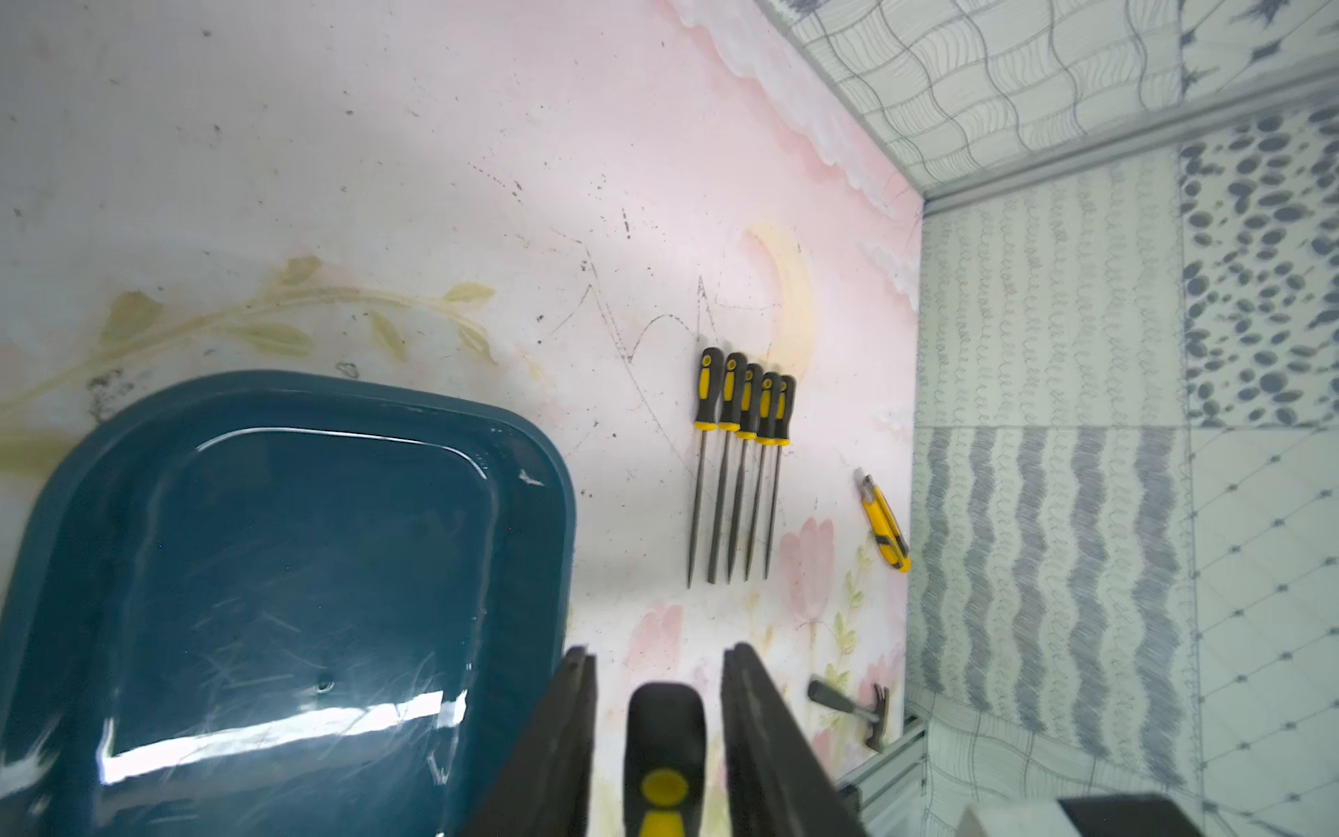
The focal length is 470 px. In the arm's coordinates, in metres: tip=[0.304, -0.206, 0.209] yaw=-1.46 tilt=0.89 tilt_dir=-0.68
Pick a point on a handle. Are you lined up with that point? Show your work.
Handle: pixel (713, 358)
Spot straight below the gripper: (660, 673)
Gap right in the picture ≈ 0.207 m
Gap up in the picture ≈ 0.116 m
Picture right, in the arm's axes = (cos(yaw), sin(yaw)) = (cos(-1.46), sin(-1.46)) = (0.111, -0.994)
Picture up, in the arm's axes = (-sin(yaw), cos(yaw)) = (0.994, 0.111)
Move = gap right × picture right + gap up × picture up = 0.207 × (0.111, -0.994) + 0.116 × (0.994, 0.111) = (0.138, -0.193) m
New position = tip + move = (0.304, -0.206) + (0.138, -0.193) = (0.442, -0.399) m
Length of the move = √(0.138² + (-0.193)²) = 0.237 m
Lined up (within 0.02 m)? 0.237 ≥ 0.02, so no
